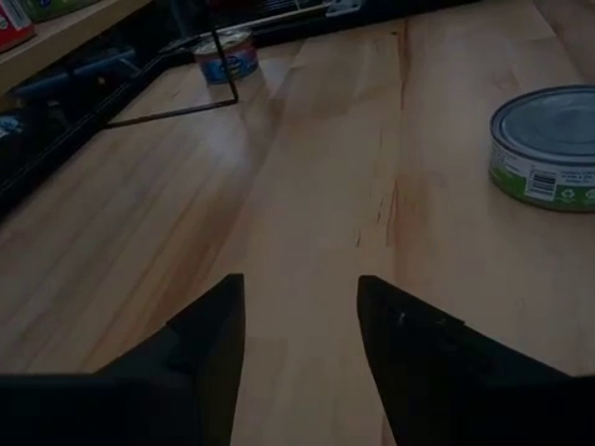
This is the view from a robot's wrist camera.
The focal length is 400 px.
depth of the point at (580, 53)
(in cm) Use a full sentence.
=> The point at (580, 53) sits 36 centimeters from the camera.
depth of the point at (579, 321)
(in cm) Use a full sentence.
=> The z-distance from the camera to the point at (579, 321) is 18 centimeters.
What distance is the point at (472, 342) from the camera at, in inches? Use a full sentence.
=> The z-distance from the camera to the point at (472, 342) is 3 inches.
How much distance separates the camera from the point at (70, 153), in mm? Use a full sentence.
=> From the lens, the point at (70, 153) is about 467 millimeters away.
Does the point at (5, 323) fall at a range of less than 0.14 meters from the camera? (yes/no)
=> No.
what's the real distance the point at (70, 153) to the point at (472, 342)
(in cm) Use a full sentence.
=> Between the point at (70, 153) and the point at (472, 342), the distance is 51 centimeters.
